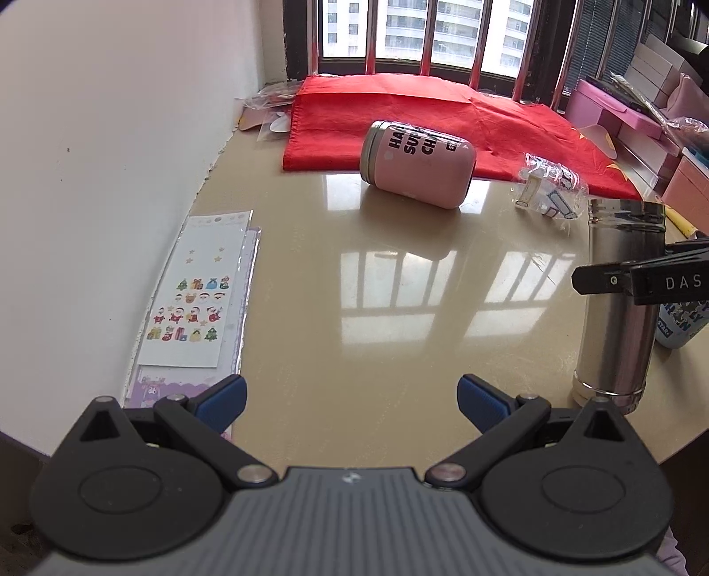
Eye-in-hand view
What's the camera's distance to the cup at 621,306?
The cup at 621,306 sits about 6.1 inches away.

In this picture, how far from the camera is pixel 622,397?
I'd estimate 6.3 inches.

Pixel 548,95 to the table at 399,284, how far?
Straight line: 33.8 inches.

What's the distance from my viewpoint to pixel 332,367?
Roughly 9.4 inches.

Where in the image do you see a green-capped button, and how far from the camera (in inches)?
I can't see the green-capped button here.

